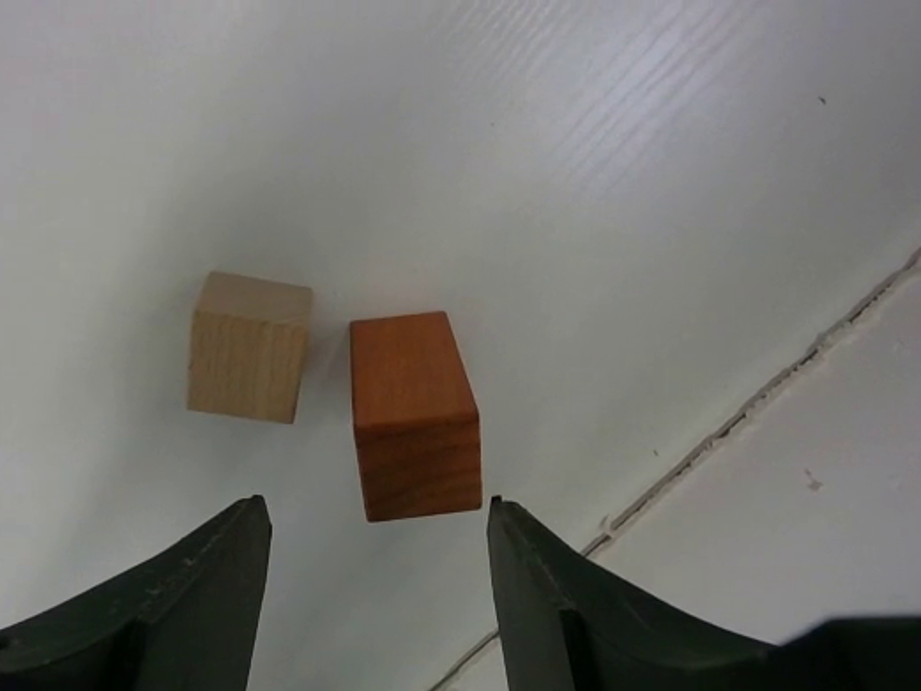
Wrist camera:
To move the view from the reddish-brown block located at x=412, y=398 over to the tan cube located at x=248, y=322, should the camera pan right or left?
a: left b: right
a
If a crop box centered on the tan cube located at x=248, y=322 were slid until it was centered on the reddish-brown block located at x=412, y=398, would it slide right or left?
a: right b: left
a
